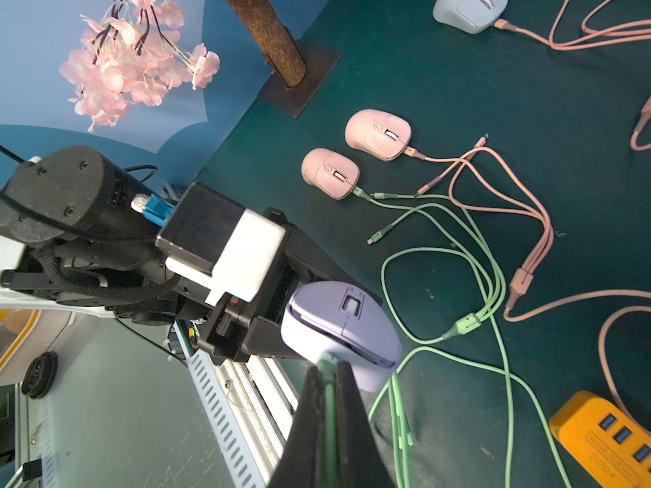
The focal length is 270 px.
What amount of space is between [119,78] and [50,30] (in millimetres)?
187

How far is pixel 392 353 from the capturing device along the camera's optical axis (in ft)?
0.407

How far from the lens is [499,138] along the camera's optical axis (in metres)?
0.344

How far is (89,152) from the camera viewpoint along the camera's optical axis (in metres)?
0.145

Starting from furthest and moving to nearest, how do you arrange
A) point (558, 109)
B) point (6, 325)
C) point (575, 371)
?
point (6, 325), point (558, 109), point (575, 371)

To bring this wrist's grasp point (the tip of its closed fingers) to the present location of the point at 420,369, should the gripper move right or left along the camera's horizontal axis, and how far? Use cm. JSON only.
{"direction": "right", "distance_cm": 10.6}

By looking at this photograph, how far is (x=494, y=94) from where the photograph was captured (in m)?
0.362

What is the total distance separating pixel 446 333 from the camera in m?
0.309

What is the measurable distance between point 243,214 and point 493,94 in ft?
1.301

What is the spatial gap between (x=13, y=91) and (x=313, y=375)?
637mm

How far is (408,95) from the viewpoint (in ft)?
1.380

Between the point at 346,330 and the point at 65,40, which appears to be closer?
the point at 346,330

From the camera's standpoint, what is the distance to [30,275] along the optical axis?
0.600 feet

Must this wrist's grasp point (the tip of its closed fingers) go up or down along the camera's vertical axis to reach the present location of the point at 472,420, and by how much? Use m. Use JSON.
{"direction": "down", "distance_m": 0.116}

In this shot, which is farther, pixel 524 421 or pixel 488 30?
pixel 488 30

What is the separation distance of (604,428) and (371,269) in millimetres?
236

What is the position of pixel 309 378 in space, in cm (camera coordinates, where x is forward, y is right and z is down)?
(8.6, -0.5, 3.8)

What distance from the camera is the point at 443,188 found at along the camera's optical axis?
0.357 metres

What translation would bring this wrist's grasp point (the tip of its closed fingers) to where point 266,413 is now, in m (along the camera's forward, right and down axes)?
(0.277, -0.078, 0.164)

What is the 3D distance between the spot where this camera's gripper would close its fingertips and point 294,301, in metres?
0.037

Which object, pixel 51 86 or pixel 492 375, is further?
pixel 51 86

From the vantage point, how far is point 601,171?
291 mm

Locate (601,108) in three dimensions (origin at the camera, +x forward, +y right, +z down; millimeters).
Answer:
(306, 312, -142)

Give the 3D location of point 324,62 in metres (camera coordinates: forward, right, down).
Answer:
(0.523, -0.002, -0.334)

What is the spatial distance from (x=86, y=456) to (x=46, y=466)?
122mm

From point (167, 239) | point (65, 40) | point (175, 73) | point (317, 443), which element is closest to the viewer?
point (317, 443)

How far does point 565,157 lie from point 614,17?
0.612ft
